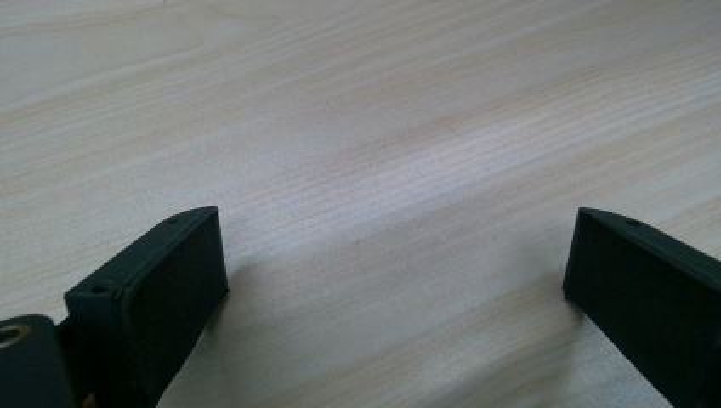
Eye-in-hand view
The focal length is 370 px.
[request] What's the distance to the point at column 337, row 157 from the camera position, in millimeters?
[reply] 118 mm
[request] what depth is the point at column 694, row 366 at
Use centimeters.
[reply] 6.0 cm
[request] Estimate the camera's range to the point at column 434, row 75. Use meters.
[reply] 0.133 m
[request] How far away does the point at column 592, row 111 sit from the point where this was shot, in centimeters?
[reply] 12.6 cm
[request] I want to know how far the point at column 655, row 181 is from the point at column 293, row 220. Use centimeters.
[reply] 11.3 cm
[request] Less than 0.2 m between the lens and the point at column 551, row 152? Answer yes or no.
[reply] yes
